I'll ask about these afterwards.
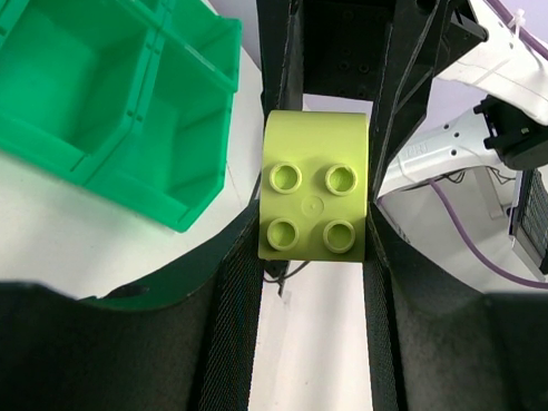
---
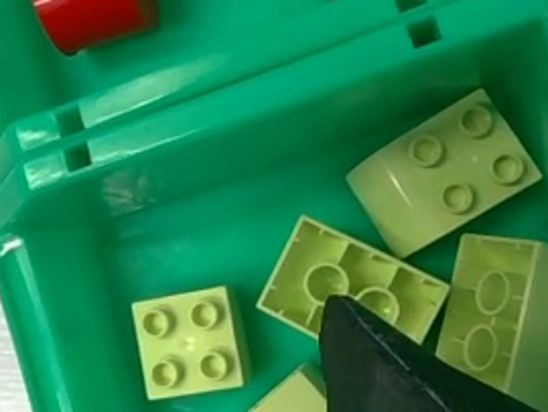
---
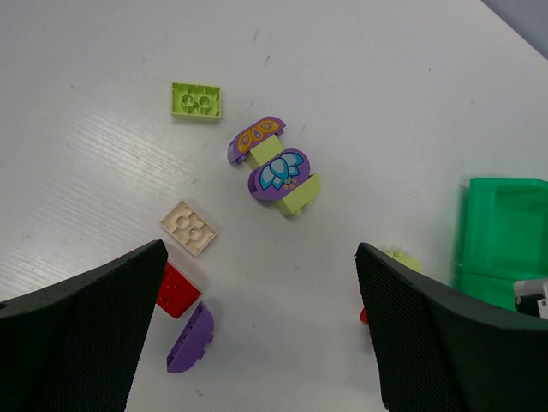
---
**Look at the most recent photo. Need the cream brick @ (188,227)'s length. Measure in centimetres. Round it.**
5

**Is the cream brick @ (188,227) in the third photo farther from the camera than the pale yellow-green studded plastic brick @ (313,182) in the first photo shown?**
yes

